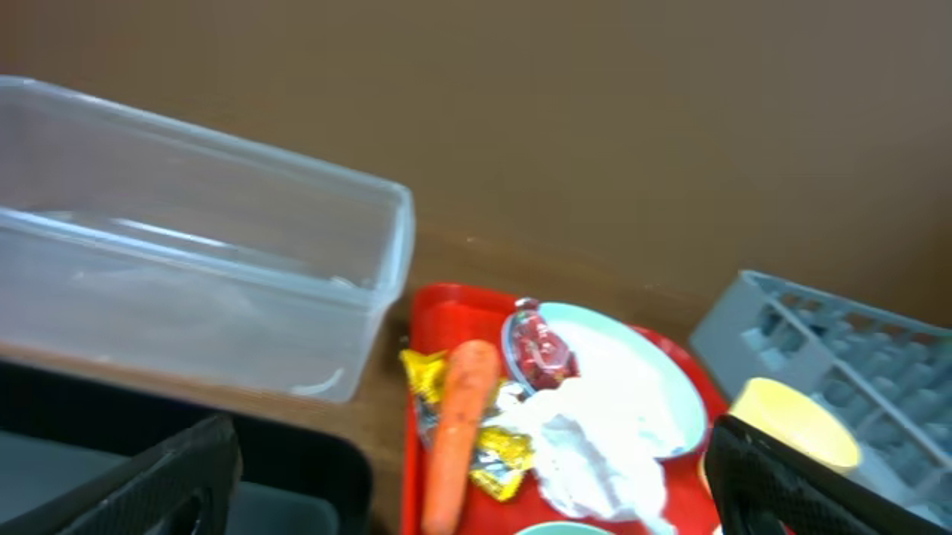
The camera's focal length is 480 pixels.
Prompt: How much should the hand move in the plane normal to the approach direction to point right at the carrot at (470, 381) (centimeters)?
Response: 0.4 cm left, then 14.0 cm down

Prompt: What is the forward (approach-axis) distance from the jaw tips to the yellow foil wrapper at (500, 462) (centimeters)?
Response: 15.1 cm

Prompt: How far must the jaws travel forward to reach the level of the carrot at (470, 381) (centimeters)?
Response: 19.0 cm

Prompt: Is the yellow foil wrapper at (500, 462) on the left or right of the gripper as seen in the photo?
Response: Right

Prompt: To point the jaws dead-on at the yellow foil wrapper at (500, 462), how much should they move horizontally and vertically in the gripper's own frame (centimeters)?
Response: 1.6 cm right, then 17.4 cm down

